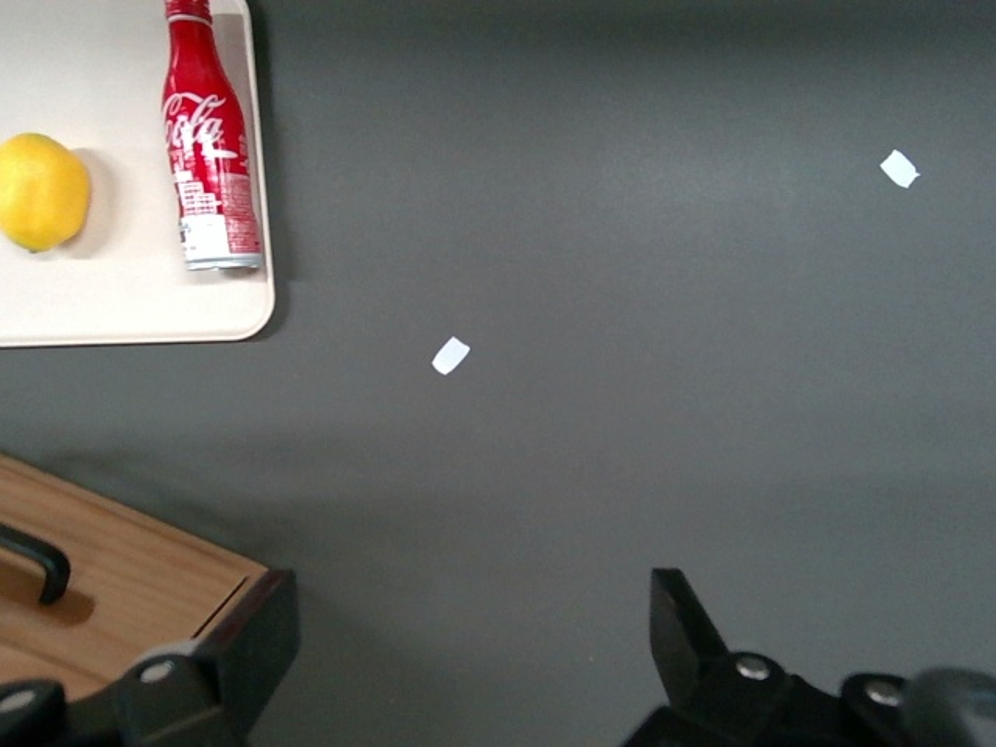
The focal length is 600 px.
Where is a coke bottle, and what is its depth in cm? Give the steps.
Pixel: (204, 134)
Opposite edges: (167, 140), (244, 129)
Size in pixels = √((244 - 167)² + (140 - 129)²) = 78 px
Actual size ≈ 5.0 cm
Depth = focal length × actual size / size in pixels = 600 × 5.0 / 78 = 38.5 cm
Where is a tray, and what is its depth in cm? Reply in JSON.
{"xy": [134, 304], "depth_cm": 46.8}
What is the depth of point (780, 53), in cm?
44.3
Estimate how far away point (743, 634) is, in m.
0.52
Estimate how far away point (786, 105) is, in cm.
44.9
